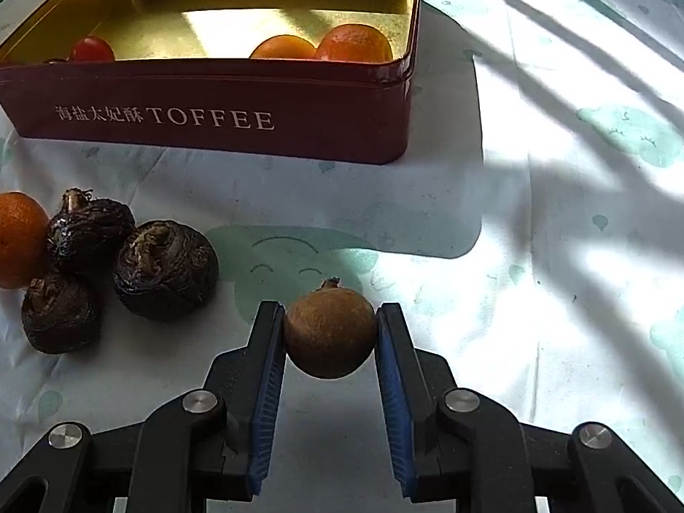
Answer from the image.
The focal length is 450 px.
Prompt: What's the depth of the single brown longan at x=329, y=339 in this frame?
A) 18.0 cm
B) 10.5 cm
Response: B) 10.5 cm

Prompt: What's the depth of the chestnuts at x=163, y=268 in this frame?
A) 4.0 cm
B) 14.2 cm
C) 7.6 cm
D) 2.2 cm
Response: B) 14.2 cm

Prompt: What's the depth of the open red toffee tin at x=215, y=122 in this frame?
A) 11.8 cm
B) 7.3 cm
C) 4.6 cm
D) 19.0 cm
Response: D) 19.0 cm

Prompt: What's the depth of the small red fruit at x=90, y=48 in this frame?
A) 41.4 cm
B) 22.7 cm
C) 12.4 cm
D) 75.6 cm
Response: B) 22.7 cm

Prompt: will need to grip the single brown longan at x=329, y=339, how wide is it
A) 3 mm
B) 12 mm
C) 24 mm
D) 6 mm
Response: C) 24 mm

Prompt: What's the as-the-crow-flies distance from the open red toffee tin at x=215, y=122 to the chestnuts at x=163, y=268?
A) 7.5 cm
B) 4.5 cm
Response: A) 7.5 cm

